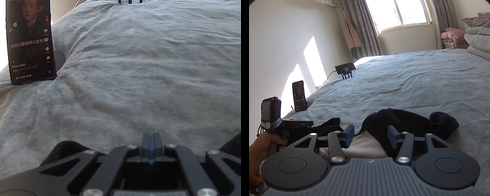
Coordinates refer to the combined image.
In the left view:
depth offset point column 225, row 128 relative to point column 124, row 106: -4 cm
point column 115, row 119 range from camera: 20 cm
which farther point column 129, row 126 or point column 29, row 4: Point column 29, row 4
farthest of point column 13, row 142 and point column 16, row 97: Point column 16, row 97
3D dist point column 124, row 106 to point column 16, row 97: 15 cm
